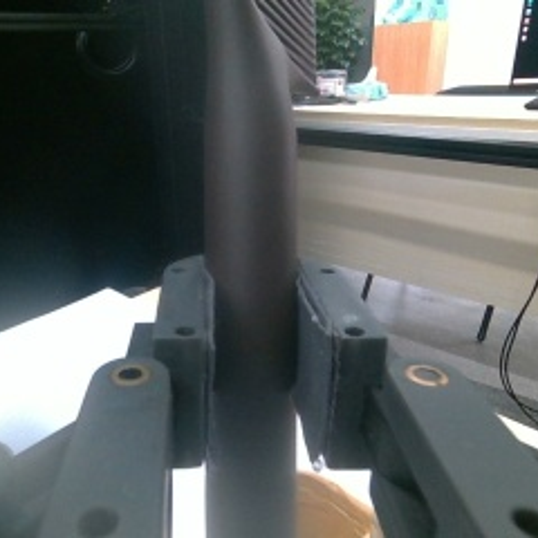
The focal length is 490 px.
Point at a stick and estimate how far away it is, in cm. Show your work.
Pixel: (247, 225)
Edges: (209, 269), (297, 269)
Span in the image = 297 − 209 = 88 px
Actual span ≈ 1.7 cm
Depth = focal length × actual span ÷ span in the image = 490 × 1.7 ÷ 88 = 9.5 cm
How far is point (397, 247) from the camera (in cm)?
145.9
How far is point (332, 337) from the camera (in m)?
0.08
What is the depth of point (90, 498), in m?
0.05
